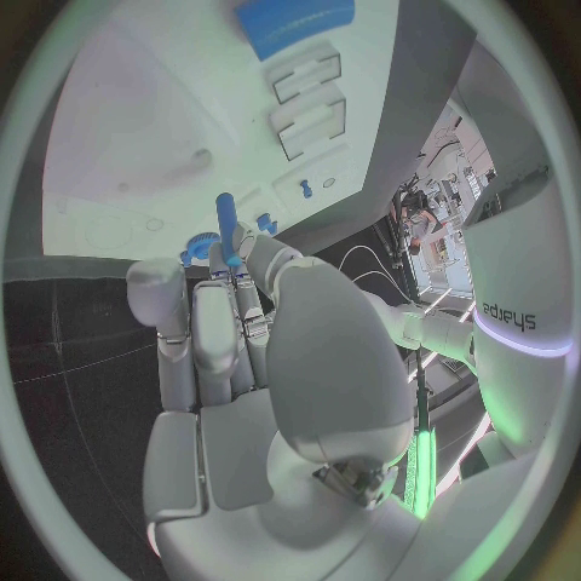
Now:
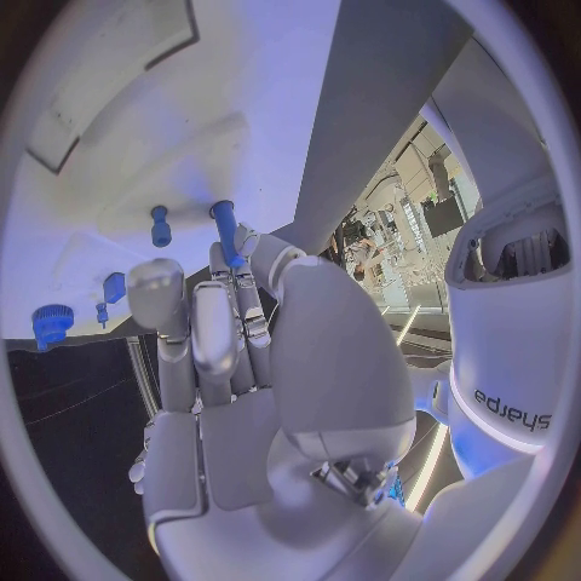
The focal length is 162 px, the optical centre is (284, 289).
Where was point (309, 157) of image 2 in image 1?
[371, 155]
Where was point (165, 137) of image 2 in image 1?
[315, 153]
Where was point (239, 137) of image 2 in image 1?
[341, 151]
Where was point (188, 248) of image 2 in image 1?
[303, 204]
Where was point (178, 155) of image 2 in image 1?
[318, 159]
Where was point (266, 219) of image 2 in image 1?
[346, 189]
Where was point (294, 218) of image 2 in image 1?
[363, 186]
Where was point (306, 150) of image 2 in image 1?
[369, 152]
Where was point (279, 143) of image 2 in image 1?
[356, 151]
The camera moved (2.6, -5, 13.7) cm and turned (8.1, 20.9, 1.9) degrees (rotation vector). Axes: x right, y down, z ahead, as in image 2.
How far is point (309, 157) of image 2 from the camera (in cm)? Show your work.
Match in image 1: (371, 155)
Lens distortion: too large to triangulate
Depth by eye ≈ 12.6 cm
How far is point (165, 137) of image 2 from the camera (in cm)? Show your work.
Match in image 1: (315, 153)
Lens distortion: too large to triangulate
Depth by eye ≈ 5.3 cm
